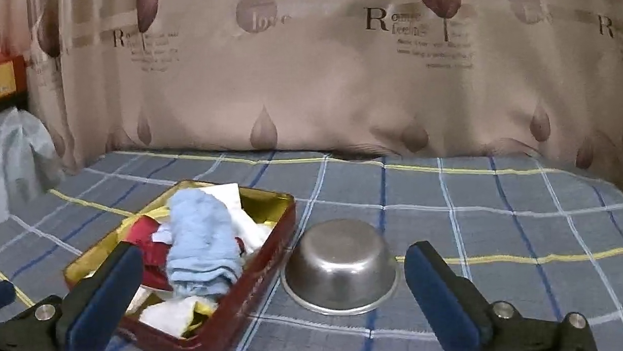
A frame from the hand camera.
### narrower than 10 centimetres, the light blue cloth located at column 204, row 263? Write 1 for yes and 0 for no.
1

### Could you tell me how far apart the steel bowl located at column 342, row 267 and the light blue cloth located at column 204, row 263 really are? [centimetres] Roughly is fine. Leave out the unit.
12

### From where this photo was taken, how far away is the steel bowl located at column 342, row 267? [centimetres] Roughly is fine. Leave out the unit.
27

